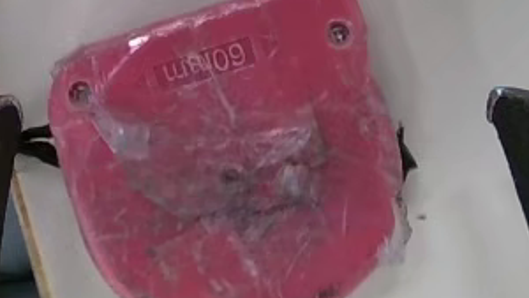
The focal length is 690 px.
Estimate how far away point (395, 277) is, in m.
0.130
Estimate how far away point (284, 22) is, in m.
0.117
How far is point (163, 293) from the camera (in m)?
0.115
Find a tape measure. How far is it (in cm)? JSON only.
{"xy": [233, 154], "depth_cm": 11.4}
